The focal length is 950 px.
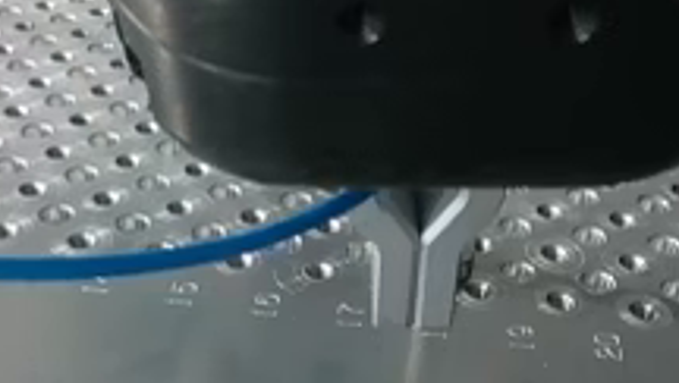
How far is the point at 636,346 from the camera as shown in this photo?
0.219 meters

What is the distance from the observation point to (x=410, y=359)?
210mm

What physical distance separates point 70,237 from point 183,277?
1.31 inches

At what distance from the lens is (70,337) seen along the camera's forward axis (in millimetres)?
208

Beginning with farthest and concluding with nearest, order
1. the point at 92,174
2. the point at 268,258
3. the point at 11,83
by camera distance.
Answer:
the point at 11,83
the point at 92,174
the point at 268,258

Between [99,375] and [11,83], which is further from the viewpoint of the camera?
[11,83]

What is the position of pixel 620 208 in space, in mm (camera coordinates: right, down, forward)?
(79, 5, 269)

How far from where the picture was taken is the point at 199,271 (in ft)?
0.760

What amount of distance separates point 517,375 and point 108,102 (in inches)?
6.29

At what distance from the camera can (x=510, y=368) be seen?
0.687 ft

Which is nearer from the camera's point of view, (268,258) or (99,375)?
(99,375)

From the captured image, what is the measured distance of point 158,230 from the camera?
9.64 inches

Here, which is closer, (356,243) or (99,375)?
(99,375)

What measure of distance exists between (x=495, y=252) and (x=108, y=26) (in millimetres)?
178

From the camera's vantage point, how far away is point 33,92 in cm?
30.3

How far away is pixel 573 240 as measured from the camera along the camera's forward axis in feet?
0.835

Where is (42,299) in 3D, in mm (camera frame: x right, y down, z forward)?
(-68, 25, 218)

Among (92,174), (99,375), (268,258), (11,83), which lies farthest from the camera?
(11,83)

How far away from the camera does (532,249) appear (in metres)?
0.249

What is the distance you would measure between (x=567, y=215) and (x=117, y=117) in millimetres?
137

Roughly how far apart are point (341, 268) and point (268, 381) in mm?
44

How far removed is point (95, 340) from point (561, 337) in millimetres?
106

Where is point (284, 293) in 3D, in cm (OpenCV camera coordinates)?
(-1.3, 2.4, 22.6)
